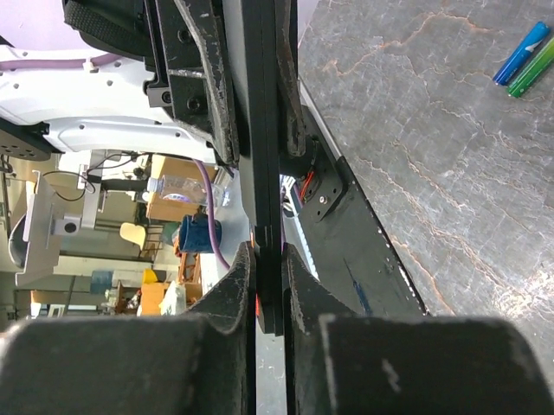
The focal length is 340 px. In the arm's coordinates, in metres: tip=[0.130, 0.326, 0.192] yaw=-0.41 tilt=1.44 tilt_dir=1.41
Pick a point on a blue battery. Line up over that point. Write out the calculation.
Blue battery: pixel (539, 32)
Going straight down, the gripper lands at: (509, 281)
Offset right in the picture ≈ 0.071 m
Offset up in the picture ≈ 0.156 m
Picture right, in the arm's axes = (cos(yaw), sin(yaw)) = (cos(-0.41), sin(-0.41)) = (0.917, -0.399)
Picture up, in the arm's axes = (-sin(yaw), cos(yaw)) = (0.399, 0.917)
Move = offset right * picture right + offset up * picture up = 0.071 * (0.917, -0.399) + 0.156 * (0.399, 0.917) = (0.127, 0.115) m
Goal = tip + move = (0.130, 0.326) + (0.127, 0.115) = (0.257, 0.441) m
Distance to move = sqrt(0.127^2 + 0.115^2) = 0.171 m
Already lined up (within 0.02 m)? 0.171 >= 0.02, so no
